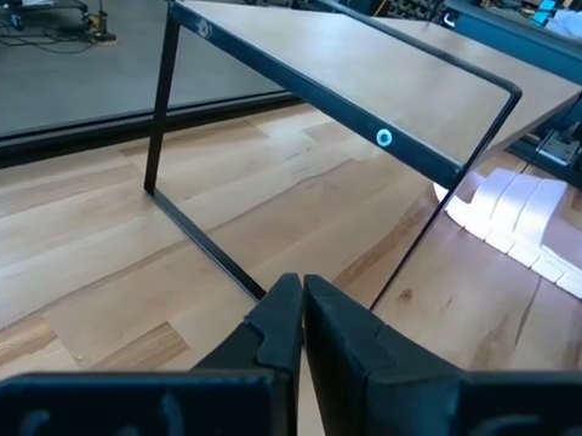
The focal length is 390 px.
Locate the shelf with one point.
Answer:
(360, 61)

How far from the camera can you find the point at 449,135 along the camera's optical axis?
0.206 metres

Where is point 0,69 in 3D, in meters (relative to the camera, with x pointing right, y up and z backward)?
(-1.250, 0.640, -1.603)

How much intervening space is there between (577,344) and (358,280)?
0.187 metres

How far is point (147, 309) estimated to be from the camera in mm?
244

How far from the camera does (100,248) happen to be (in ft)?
0.891

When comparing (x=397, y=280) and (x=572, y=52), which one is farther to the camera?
(x=572, y=52)

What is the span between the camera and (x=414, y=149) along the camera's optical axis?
19.7 centimetres

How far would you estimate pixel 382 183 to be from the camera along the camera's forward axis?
45.3cm

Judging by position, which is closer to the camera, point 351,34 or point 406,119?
point 406,119

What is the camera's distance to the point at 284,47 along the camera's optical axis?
0.251 metres

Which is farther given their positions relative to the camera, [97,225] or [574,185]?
[574,185]

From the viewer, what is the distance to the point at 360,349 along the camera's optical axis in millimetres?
65

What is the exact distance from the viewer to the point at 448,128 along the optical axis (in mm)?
212

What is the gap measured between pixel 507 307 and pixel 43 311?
35.5 centimetres

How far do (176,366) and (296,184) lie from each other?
0.235 meters

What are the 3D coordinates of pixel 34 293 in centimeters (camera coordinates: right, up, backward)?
(-15.9, -4.7, -23.1)

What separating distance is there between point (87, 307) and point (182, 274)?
64mm
